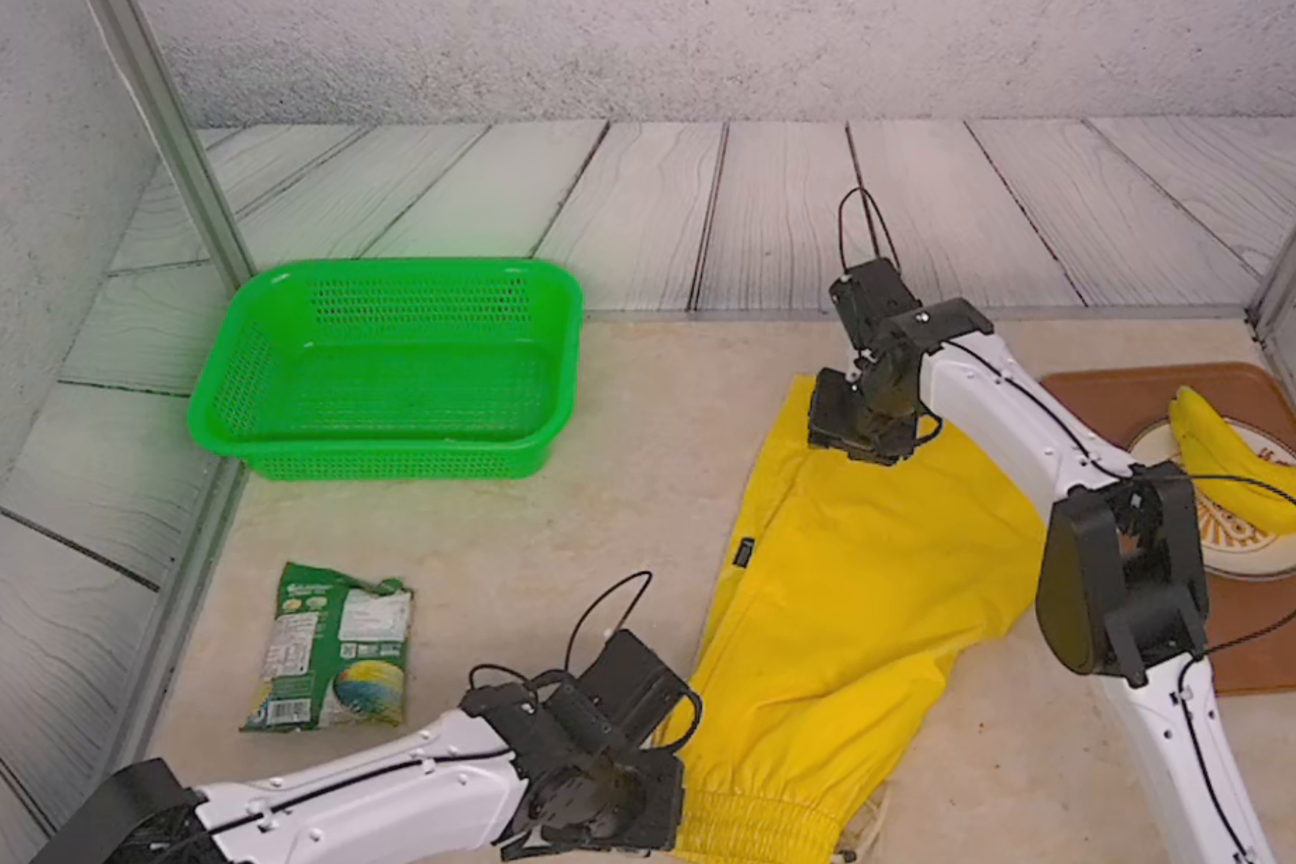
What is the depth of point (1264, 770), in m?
0.899
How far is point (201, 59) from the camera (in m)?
1.021
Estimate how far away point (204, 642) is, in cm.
97.9
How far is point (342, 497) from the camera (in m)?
1.080
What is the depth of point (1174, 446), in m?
1.073
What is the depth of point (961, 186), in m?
1.137
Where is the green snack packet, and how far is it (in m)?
(339, 649), 0.937 m
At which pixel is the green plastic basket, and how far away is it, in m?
(310, 369), 1.180 m
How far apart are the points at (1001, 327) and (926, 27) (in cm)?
37.3
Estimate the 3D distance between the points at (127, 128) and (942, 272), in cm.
86.0
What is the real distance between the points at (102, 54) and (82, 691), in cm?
57.0
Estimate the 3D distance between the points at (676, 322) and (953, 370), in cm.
51.1
